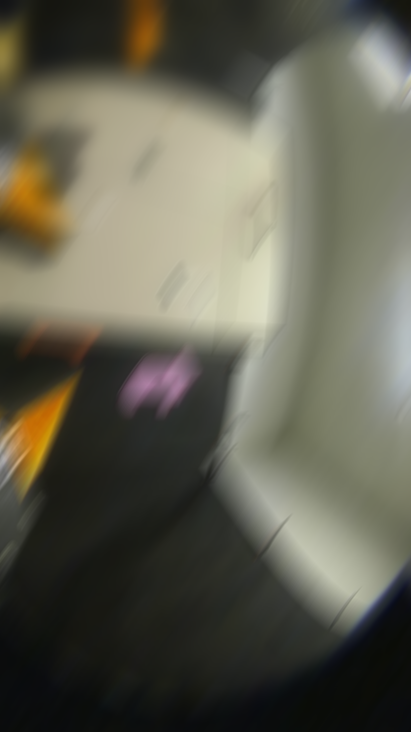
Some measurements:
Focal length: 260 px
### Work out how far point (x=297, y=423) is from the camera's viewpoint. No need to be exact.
It's roughly 235 cm from the lens.

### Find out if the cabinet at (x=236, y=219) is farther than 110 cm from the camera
No.

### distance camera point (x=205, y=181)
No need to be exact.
38 cm from the camera.

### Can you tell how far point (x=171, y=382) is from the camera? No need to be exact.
106 cm, roughly.

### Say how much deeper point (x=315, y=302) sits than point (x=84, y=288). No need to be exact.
Point (x=315, y=302) sits 172 cm further back.

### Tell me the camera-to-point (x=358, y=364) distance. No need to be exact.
Its depth is about 163 cm.

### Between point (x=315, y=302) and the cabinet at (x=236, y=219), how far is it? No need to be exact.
Roughly 195 cm.

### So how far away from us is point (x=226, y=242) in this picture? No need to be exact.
45 cm or so.

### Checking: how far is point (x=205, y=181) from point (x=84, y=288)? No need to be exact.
It's about 33 cm.

